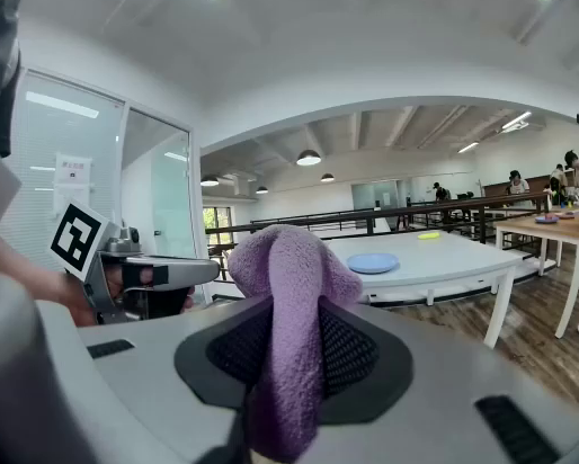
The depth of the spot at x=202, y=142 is 7 feet.
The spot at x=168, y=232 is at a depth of 8 feet.
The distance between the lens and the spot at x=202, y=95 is 7 feet.
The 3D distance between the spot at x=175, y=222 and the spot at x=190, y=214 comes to 1 foot.
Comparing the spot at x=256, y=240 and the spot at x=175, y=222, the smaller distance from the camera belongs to the spot at x=256, y=240.
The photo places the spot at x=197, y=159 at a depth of 7 feet.
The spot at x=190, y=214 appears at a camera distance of 7 feet.
